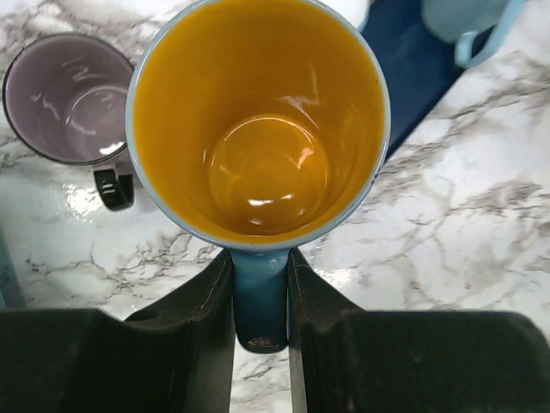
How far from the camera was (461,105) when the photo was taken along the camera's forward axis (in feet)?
1.258

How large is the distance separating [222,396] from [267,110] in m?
0.116

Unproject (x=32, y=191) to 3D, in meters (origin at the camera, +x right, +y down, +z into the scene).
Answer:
(-0.221, -0.017, 0.299)

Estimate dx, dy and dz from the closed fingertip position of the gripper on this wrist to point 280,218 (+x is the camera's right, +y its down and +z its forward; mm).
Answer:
(8, -15, 5)

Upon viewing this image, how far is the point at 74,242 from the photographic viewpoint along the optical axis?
1.007ft

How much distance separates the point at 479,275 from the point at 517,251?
6.0cm

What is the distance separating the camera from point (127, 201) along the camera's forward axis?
25.8 centimetres

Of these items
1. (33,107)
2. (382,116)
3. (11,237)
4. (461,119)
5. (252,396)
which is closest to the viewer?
(382,116)

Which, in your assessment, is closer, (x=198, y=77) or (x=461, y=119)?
(x=198, y=77)

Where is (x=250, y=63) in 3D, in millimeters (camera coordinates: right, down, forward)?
(-10, -57, 131)

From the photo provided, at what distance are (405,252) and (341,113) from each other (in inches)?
11.08

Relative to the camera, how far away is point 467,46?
1.174ft

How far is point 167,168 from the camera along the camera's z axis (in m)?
0.119

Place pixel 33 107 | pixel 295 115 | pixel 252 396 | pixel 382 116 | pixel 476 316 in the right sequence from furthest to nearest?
pixel 252 396, pixel 33 107, pixel 295 115, pixel 382 116, pixel 476 316

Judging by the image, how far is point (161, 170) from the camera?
0.114m

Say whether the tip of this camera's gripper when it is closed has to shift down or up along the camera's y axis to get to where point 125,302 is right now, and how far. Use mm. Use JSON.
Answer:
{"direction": "down", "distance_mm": 68}

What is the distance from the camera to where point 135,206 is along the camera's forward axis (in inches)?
12.48

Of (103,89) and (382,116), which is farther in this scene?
(103,89)

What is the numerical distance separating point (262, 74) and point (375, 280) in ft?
0.942

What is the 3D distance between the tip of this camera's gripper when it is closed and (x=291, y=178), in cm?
3.6

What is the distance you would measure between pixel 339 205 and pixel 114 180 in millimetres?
193

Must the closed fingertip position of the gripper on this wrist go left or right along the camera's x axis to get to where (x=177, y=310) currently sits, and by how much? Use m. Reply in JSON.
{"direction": "left", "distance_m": 0.017}

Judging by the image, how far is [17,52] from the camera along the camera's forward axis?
0.969ft

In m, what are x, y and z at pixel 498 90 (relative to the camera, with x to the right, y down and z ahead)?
(0.262, -0.141, 0.393)

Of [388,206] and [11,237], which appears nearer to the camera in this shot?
[11,237]

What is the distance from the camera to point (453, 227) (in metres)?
0.384

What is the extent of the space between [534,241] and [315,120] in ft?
1.317
